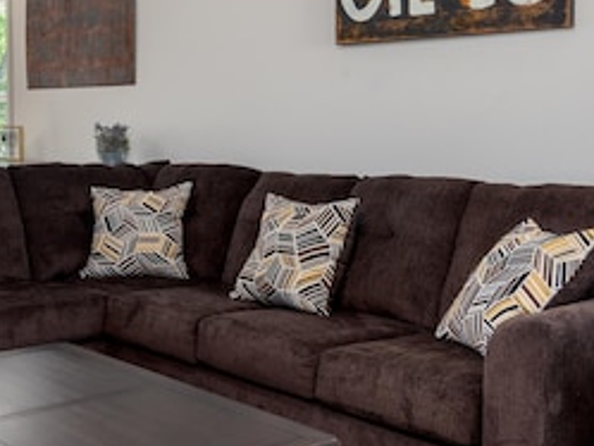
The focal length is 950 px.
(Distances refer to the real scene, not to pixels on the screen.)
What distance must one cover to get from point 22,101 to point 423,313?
12.0 ft

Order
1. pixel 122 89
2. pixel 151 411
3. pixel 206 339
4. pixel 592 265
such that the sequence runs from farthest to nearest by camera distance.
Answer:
pixel 122 89
pixel 206 339
pixel 592 265
pixel 151 411

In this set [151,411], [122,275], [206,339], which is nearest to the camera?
[151,411]

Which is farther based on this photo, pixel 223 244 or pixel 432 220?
pixel 223 244

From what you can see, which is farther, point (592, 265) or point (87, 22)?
point (87, 22)

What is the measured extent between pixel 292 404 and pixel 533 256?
0.84 m

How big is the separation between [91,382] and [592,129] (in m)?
1.89

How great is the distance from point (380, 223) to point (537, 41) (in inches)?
32.7

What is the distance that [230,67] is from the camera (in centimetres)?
456

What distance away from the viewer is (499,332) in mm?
2389

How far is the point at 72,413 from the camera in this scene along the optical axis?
84.9 inches

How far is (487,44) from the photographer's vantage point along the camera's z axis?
353 cm

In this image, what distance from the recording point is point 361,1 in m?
3.88

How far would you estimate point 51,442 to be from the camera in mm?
1963

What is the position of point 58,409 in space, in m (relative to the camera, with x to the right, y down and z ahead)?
(-0.56, 0.43, 2.19)

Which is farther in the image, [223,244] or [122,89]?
[122,89]

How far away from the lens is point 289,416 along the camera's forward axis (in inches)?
116

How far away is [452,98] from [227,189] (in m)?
1.02

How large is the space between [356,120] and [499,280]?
1.42m

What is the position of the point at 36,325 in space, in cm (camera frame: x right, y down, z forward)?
(-96, 38, 344)

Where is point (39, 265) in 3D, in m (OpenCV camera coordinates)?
(-1.10, 0.19, 3.99)

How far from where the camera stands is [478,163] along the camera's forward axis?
11.9 ft

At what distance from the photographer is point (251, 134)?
4.49m
